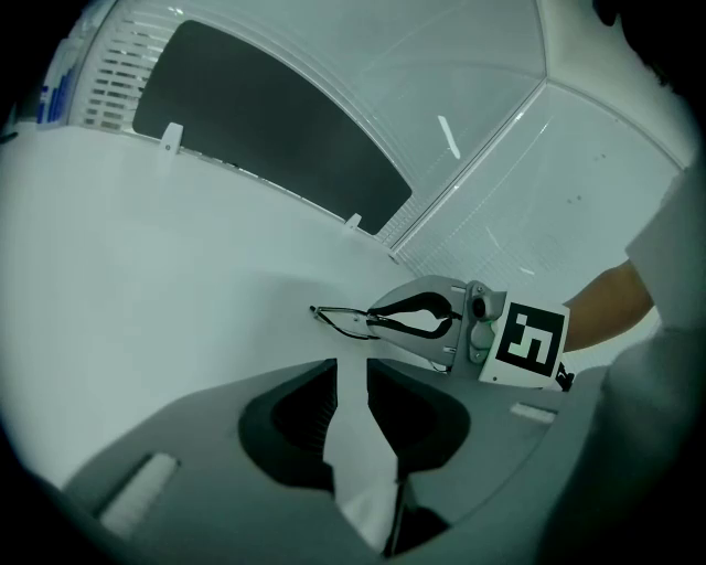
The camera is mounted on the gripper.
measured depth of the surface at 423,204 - 73.5 cm
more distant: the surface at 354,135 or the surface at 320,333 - the surface at 354,135
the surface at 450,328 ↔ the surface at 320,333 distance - 13.7 cm
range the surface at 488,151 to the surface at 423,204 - 46.9 cm
